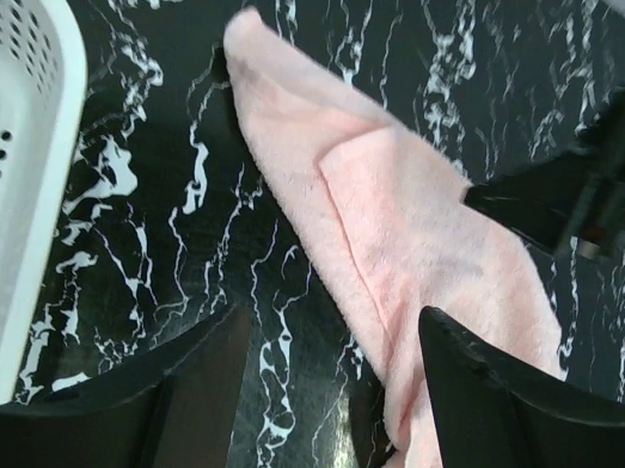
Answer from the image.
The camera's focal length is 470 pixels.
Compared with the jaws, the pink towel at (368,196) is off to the right.
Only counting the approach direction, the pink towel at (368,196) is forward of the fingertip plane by 21 cm.
